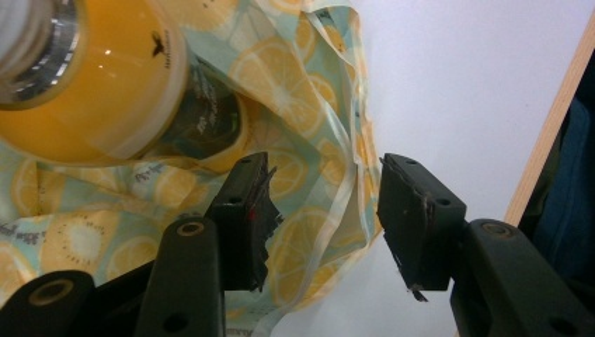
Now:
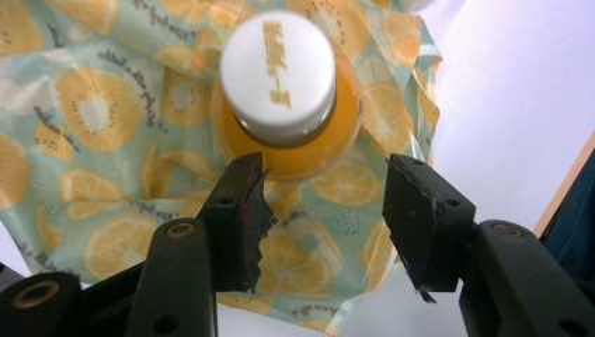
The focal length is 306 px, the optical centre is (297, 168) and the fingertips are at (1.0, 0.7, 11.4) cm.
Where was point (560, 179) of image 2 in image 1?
[530, 147]
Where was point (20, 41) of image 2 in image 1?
out of view
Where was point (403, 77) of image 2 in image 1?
[288, 29]
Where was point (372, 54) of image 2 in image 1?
[248, 6]
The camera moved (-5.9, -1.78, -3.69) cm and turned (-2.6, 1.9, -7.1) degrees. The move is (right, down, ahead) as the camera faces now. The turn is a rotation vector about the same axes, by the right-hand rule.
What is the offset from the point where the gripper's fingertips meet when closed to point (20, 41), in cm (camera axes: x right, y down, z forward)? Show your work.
In image 1: out of view, so can't triangulate
Depth: about 15.6 cm
Right of the camera: about -14.3 cm
Down from the camera: about -6.6 cm
From the fingertips = (right, down, depth) - fingertips = (-14.3, -6.6, 15.6) - (1.0, 0.7, 11.4) = (-15.3, -7.3, 4.2) cm
Between the fingers? no
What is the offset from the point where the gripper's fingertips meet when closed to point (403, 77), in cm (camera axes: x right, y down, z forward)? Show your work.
In image 1: (288, 29)
Lens distortion: small
Without the rotation = (288, 29) rotated by (2.6, -1.9, 7.1) degrees = (296, 11)
Parallax in x = 296 - 403 = -107 px
Pixels from centre = 296 - 297 = -1 px
Depth = (focal length * move right - pixels from centre * move ahead) / parallax = (306 * (-5.9) - (-1) * (-3.69)) / (-107) = (-1805.4 - 3.69) / (-107) = -1809.09 / (-107) = 16.9 cm
Right of the camera = (x - centre x) * depth / focal length = (403 - 297) * 16.9 / 306 = 5.9 cm
Down from the camera = (y - centre y) * depth / focal length = (77 - 168) * 16.9 / 306 = -5.0 cm
From the fingertips = (right, down, depth) - fingertips = (5.9, -5.0, 16.9) - (1.0, 0.7, 11.4) = (4.9, -5.7, 5.5) cm
Between the fingers? no
